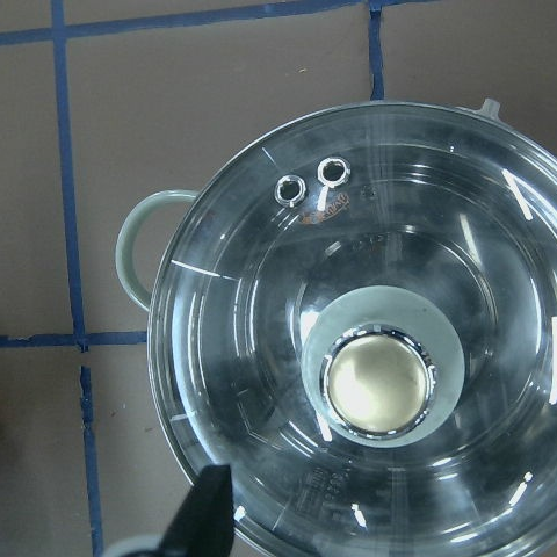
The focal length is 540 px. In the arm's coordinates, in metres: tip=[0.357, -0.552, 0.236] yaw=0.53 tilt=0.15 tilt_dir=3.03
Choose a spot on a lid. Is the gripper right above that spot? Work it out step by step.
Lid: at (398, 324)
Going straight down, the gripper lands at: (399, 433)
Gap right in the picture ≈ 0.000 m
Gap up in the picture ≈ 0.040 m
Picture right, in the arm's axes = (cos(yaw), sin(yaw)) = (cos(0.53), sin(0.53)) = (0.863, 0.506)
Picture up, in the arm's axes = (-sin(yaw), cos(yaw)) = (-0.506, 0.863)
Move = gap right * picture right + gap up * picture up = 0.000 * (0.863, 0.506) + 0.040 * (-0.506, 0.863) = (-0.020, 0.035) m
Goal = tip + move = (0.357, -0.552) + (-0.020, 0.035) = (0.337, -0.517) m
Length of the move = sqrt((-0.020)^2 + 0.035^2) = 0.040 m
Lined up (within 0.02 m)? 0.040 >= 0.02, so no
